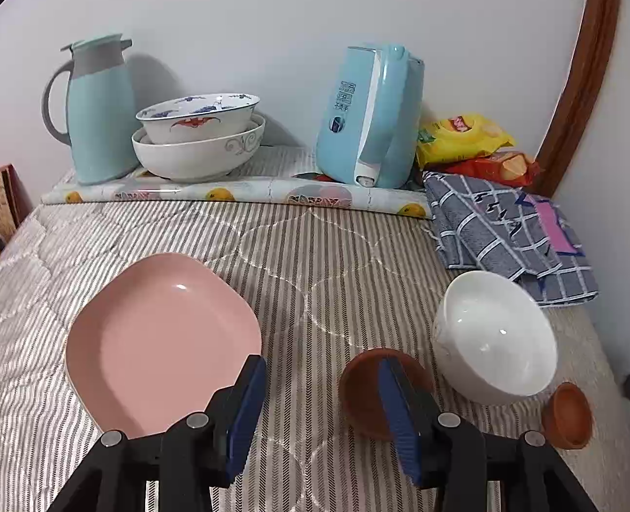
Determine the distance from the spot at <266, 261> to the spot at <438, 274>. [millimetres]

190mm

Determine whether the spot at <168, 234> or the spot at <428, 471> is closer to the camera.

The spot at <428, 471>

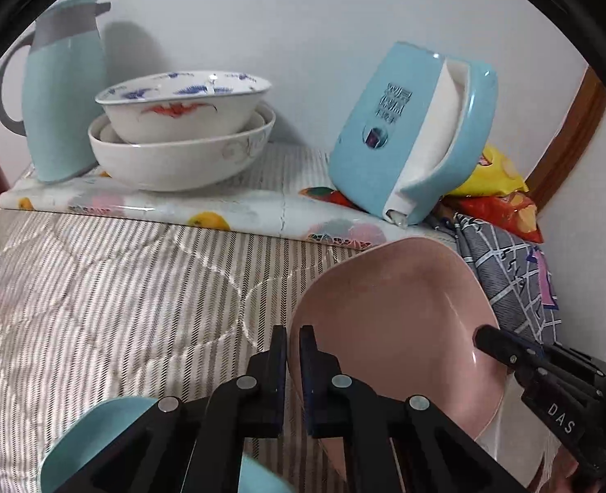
Determine the distance from the spot at <316, 355> to the spot at <215, 115>. [millimetres]

180mm

Determine whether the spot at <215, 115> or the spot at <266, 358> is closer to the camera.

The spot at <266, 358>

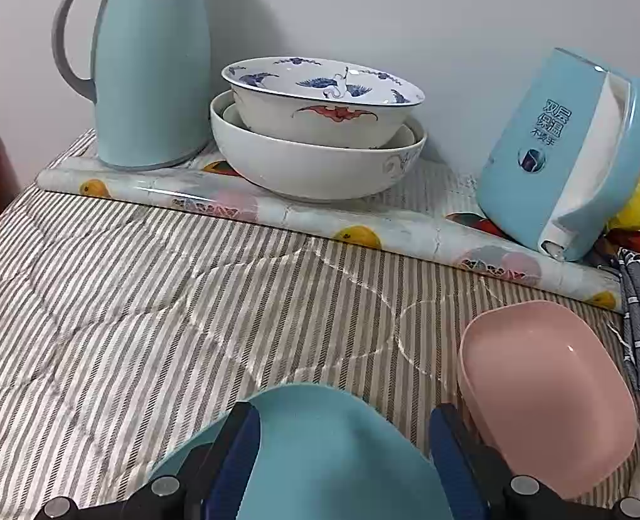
Determine the distance from the spot at <386, 377> to the spot at <221, 258>. [millimetres]

150mm

Determine whether the spot at <155, 438> or the spot at <221, 258> is closer to the camera.

The spot at <155, 438>

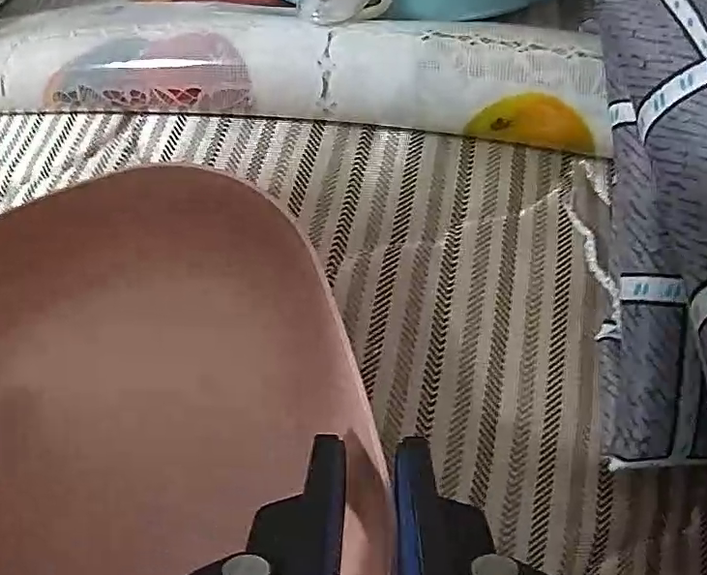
Determine the distance from the spot at <241, 136> to the spot at <505, 450>. [millimetres]

124mm

Determine whether the spot at <505, 450> or the spot at <241, 136> is closer to the camera.

The spot at <505, 450>

